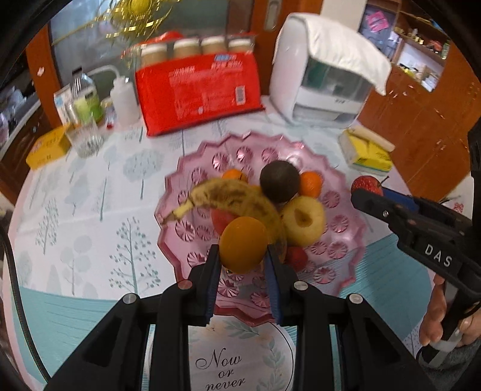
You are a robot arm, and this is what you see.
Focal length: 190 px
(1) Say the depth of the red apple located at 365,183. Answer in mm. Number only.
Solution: 138
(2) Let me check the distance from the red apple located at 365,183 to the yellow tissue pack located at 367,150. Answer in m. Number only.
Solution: 0.298
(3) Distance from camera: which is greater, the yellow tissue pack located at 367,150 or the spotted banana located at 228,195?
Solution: yellow tissue pack
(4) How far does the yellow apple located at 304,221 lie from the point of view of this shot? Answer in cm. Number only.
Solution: 22.7
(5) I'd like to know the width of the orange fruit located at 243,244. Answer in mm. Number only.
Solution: 29
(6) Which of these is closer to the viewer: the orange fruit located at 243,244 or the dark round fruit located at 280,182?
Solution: orange fruit
